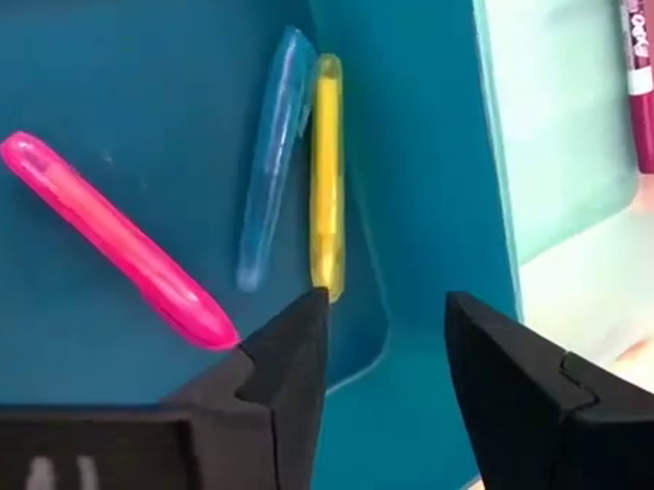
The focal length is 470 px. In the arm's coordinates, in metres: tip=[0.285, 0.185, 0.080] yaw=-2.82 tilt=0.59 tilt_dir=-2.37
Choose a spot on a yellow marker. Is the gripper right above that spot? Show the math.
Yellow marker: at (328, 257)
Spot straight below the gripper: (276, 266)
Offset right in the picture ~ 0.016 m
Offset up in the picture ~ 0.003 m
Picture right, in the arm's axes = (cos(yaw), sin(yaw)) = (cos(-2.82), sin(-2.82)) = (-0.949, -0.316)
Picture up, in the arm's axes = (-sin(yaw), cos(yaw)) = (0.316, -0.949)
Move = offset right * picture right + offset up * picture up = 0.016 * (-0.949, -0.316) + 0.003 * (0.316, -0.949) = (-0.014, -0.008) m
New position = tip + move = (0.285, 0.185) + (-0.014, -0.008) = (0.271, 0.177) m
Distance to move = sqrt((-0.014)**2 + (-0.008)**2) = 0.016 m
Lined up (within 0.02 m)? 0.016 < 0.02, so yes
